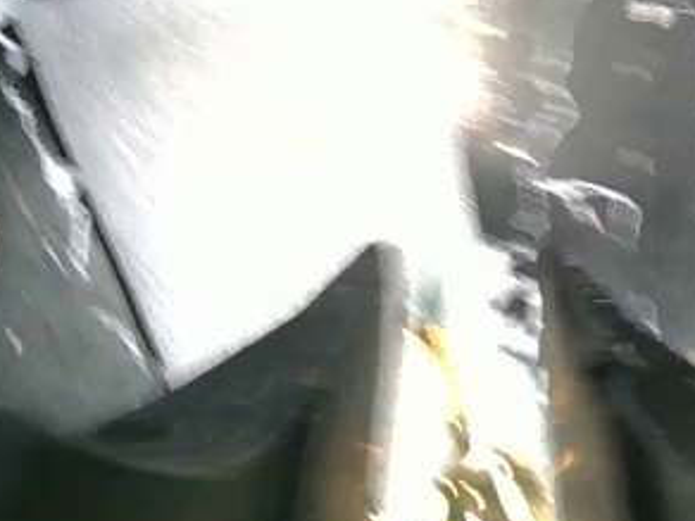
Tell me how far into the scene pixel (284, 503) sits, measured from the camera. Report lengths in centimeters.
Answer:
Approx. 8.6cm.
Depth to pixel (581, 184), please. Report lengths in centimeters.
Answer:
Approx. 27.8cm.
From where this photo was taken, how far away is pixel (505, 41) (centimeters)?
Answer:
Approx. 24.6cm.
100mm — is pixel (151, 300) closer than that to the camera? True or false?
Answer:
False.
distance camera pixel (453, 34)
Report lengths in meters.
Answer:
Approx. 0.238m.
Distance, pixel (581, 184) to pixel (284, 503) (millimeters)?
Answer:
Approx. 212mm.
